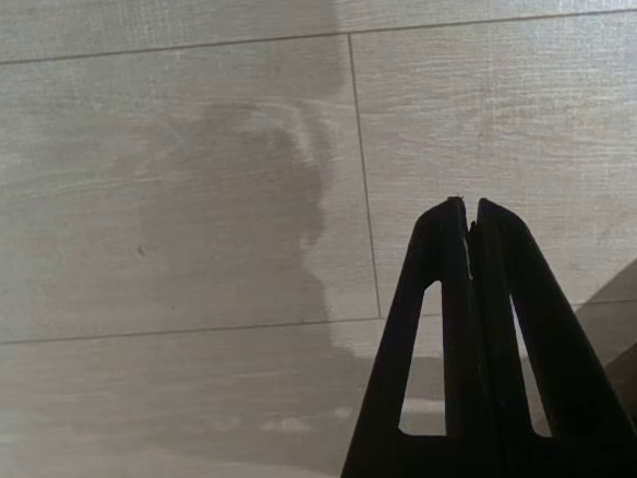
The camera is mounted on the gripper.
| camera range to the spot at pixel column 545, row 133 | 17.1 inches. |
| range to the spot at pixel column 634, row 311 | 18.7 inches. |
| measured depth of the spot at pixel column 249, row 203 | 18.9 inches. |
